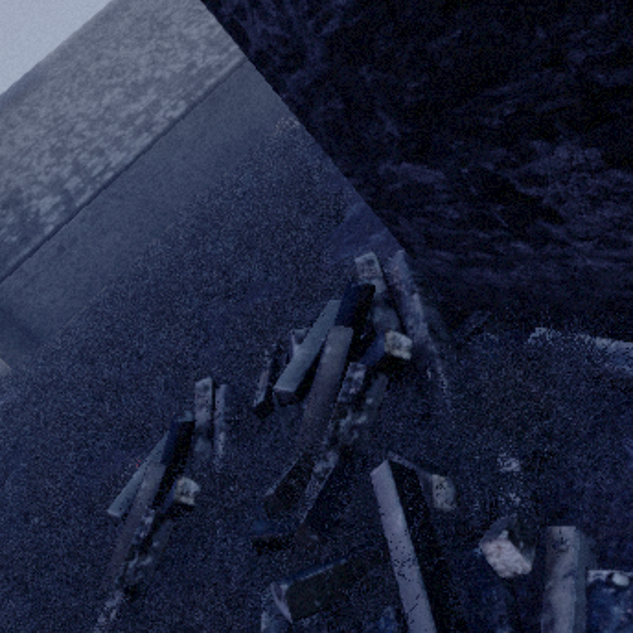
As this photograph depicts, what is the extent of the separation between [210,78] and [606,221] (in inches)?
865

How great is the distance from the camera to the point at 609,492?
9.49 feet

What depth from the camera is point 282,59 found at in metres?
3.58

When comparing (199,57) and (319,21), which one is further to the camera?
(199,57)

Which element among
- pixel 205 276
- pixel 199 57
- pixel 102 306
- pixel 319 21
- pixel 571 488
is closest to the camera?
pixel 319 21

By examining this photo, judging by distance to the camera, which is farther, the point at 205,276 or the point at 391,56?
the point at 205,276

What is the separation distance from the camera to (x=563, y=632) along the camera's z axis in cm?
263

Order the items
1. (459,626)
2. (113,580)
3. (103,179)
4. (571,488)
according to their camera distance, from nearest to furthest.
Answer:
(459,626) < (571,488) < (113,580) < (103,179)

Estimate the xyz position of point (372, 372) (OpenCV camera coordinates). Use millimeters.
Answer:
(326, 337, 3968)

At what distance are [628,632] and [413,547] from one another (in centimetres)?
84

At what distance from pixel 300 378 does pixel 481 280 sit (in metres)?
1.56

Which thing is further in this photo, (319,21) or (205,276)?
(205,276)

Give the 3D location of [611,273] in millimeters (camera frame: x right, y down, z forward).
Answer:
(1368, -232, 3074)

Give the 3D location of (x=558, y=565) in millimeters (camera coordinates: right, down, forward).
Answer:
(989, 1035, 2851)

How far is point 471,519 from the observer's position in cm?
328

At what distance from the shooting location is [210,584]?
3591 mm

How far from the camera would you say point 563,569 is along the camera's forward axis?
2819 mm

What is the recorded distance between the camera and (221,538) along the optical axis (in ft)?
13.6

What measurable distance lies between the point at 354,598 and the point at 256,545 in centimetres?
85

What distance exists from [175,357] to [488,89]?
591cm

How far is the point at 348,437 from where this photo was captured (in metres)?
3.82

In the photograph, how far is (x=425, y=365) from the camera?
4.21 m

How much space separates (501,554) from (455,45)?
220cm
